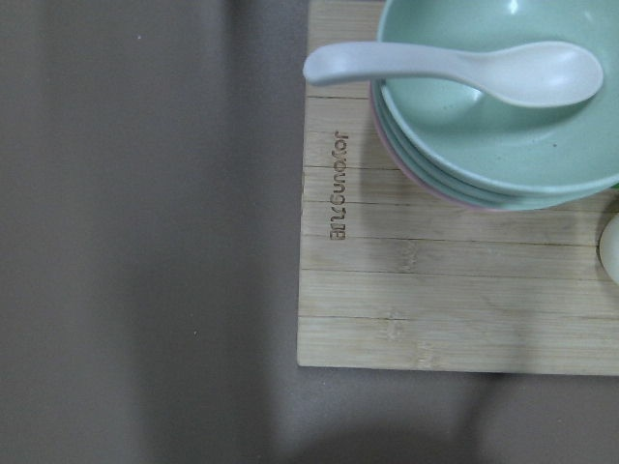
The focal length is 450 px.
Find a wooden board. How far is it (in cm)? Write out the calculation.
Pixel: (432, 284)
Edge pixels: (302, 223), (600, 233)
Size in the image = √((600 - 302)² + (233 - 223)²) = 298 px
Real size ≈ 19.6 cm
Distance from the camera = focal length · real size / size in the image = 450 · 19.6 / 298 = 29.6 cm
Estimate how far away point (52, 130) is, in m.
0.306
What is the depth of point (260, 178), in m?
0.308
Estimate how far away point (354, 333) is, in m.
0.296
